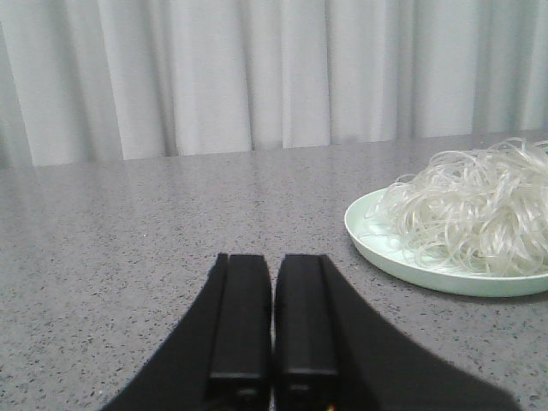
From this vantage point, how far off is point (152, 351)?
246 millimetres
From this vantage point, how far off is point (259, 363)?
74 millimetres
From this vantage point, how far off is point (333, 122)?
726 millimetres
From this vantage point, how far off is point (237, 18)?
660 millimetres
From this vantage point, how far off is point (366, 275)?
309 millimetres
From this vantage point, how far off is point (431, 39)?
690 millimetres
